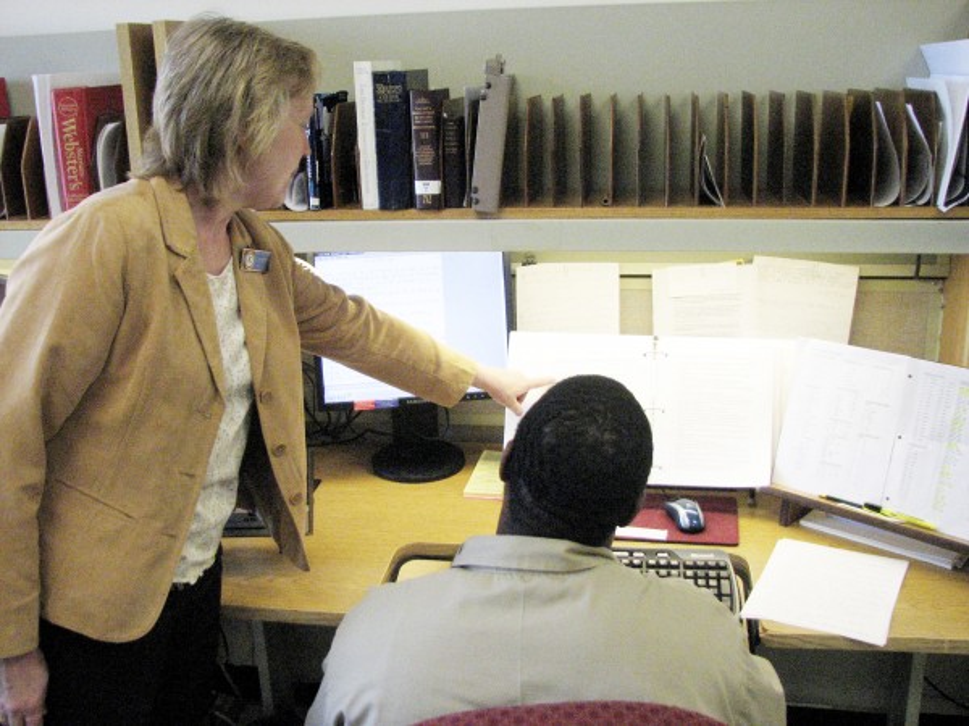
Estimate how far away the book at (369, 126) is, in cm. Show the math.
Edge pixels: (376, 61), (376, 210)
Real span ≈ 28.6 cm
Apparent span = 210 - 61 = 149 px
Focal length ≈ 880 px
Depth = focal length * real span / apparent span = 880 * 28.6 / 149 = 168.9 cm
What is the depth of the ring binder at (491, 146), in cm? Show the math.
Edge pixels: (500, 55), (483, 216)
Real span ≈ 29.9 cm
Apparent span = sqrt((500 - 483)^2 + (216 - 55)^2) = 162 px
Depth = focal length * real span / apparent span = 880 * 29.9 / 162 = 162.4 cm
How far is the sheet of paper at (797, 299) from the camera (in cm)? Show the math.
Edge pixels: (755, 298), (856, 298)
Real span ≈ 21.3 cm
Apparent span = 856 - 755 = 101 px
Depth = focal length * real span / apparent span = 880 * 21.3 / 101 = 185.6 cm
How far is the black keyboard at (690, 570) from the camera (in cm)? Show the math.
Edge pixels: (614, 547), (743, 604)
Real span ≈ 23.5 cm
Apparent span = sqrt((743 - 614)^2 + (604 - 547)^2) = 141 px
Depth = focal length * real span / apparent span = 880 * 23.5 / 141 = 146.7 cm
